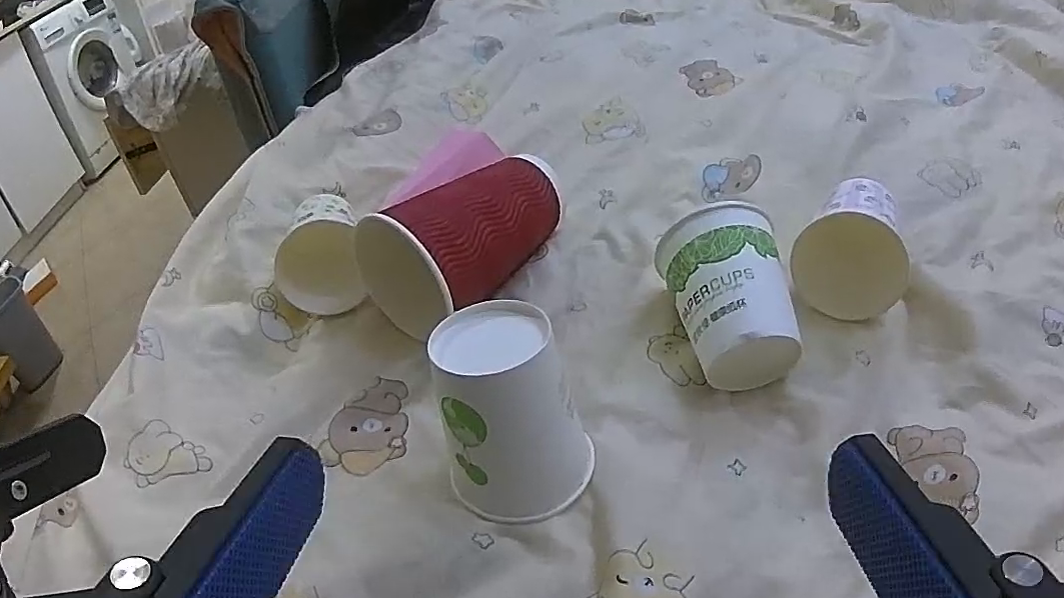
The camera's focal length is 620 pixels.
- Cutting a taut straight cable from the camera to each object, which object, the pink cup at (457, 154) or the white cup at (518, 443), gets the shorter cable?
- the white cup
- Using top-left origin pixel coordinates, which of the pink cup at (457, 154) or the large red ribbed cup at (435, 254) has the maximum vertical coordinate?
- the large red ribbed cup
